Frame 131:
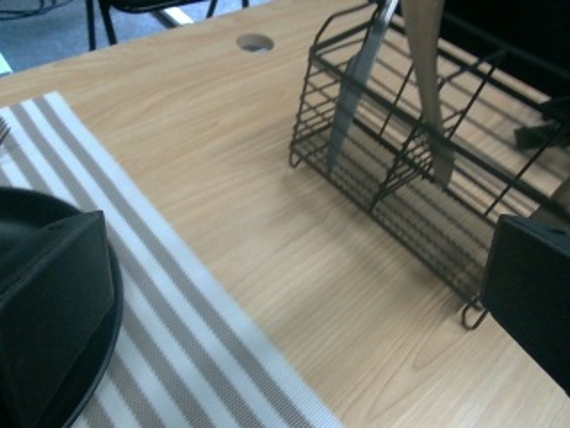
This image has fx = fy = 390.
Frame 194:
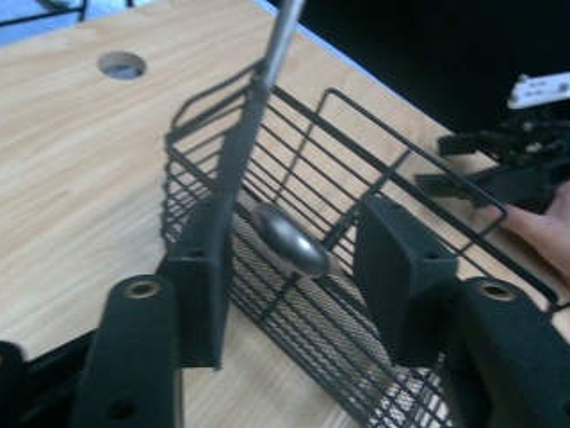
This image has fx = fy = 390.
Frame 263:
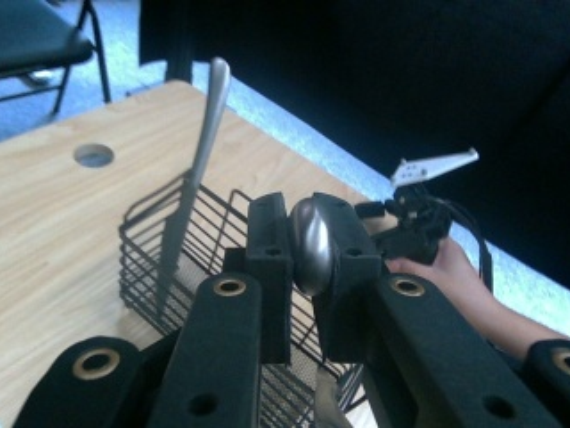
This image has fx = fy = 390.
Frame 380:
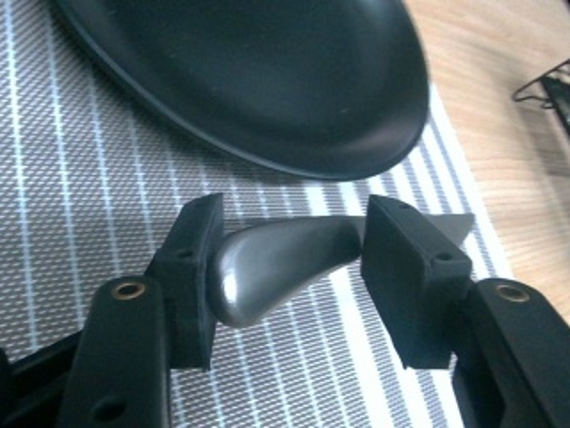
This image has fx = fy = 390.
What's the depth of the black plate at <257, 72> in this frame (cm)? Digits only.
18.1
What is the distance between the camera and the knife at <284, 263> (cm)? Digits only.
9.7
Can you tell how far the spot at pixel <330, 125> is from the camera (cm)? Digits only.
19.2
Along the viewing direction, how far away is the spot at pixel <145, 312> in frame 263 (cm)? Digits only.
36.7
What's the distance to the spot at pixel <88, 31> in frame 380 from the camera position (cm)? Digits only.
11.9
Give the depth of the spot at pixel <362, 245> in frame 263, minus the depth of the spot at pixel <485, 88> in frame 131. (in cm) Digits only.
-42.6
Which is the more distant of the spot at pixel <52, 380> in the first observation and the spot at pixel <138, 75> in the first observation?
spot at pixel <138, 75> in the first observation
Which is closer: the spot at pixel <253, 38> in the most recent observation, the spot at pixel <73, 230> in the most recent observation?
spot at pixel <73, 230> in the most recent observation
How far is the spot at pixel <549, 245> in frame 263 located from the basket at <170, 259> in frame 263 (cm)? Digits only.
136.2
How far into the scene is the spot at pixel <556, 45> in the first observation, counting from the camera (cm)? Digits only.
116.7
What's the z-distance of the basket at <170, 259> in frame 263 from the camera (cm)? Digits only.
33.3
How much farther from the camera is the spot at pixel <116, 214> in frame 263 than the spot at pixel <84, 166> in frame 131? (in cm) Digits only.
10.1
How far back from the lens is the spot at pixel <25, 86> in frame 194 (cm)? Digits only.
34.8
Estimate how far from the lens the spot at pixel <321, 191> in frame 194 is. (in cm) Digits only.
38.2
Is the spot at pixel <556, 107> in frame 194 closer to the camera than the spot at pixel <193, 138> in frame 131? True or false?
false
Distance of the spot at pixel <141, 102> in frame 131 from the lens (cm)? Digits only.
40.3
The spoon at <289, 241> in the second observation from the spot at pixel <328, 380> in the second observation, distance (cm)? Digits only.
14.6
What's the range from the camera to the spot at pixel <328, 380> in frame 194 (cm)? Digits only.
27.2
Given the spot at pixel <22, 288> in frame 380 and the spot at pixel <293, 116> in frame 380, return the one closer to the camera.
spot at pixel <22, 288> in frame 380
